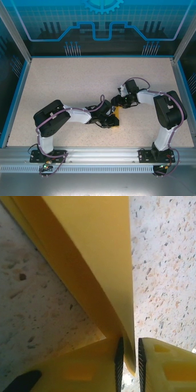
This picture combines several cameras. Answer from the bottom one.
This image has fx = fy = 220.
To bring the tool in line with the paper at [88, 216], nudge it left.
